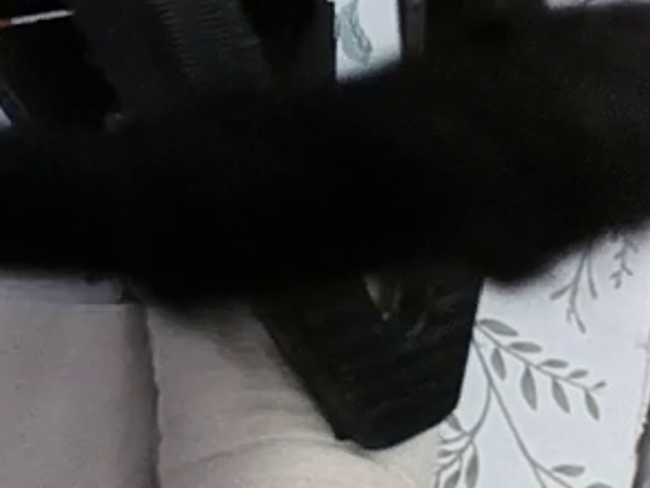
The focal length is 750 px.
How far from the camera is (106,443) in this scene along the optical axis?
0.115m

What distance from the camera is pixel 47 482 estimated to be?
11.0 centimetres

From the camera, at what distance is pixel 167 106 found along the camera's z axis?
7.0 cm

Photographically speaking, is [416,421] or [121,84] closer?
[121,84]

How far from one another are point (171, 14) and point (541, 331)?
4.42 inches

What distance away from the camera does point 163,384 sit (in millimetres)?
101

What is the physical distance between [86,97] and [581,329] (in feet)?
0.357

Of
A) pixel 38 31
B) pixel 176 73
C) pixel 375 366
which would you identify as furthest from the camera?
pixel 38 31

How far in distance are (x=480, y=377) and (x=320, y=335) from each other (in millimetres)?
70

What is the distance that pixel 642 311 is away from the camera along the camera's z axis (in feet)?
0.518

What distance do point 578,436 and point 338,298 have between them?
0.080m

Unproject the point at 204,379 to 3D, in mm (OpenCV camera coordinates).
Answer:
(-16, 18, 97)

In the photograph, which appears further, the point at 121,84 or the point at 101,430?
the point at 101,430

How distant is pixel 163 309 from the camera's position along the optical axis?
4.18 inches

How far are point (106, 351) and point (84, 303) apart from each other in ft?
0.036

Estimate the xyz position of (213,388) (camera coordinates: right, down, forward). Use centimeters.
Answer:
(-1.5, 1.9, 9.5)

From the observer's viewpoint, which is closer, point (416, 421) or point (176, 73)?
point (176, 73)

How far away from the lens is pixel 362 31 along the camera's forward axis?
20.2 centimetres

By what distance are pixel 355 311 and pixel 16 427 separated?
6.6 cm

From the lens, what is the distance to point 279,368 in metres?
0.096

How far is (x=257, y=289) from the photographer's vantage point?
0.264 feet

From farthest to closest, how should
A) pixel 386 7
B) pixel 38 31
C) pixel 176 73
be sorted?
pixel 386 7 > pixel 38 31 > pixel 176 73

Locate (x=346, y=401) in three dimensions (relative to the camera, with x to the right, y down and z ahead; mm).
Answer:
(3, 19, 87)
